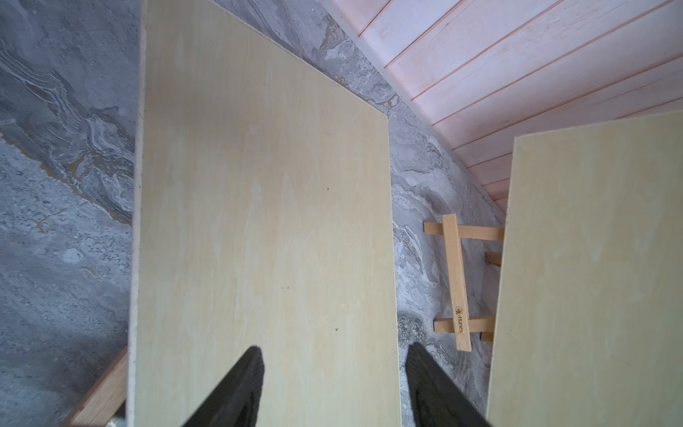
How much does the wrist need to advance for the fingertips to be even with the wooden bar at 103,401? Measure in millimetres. 22 mm
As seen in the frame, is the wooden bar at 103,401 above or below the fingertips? below
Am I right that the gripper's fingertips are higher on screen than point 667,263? no
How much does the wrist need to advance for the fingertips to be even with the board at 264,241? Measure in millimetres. 107 mm
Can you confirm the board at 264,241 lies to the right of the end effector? no
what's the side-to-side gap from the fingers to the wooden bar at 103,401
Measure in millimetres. left by 145 mm
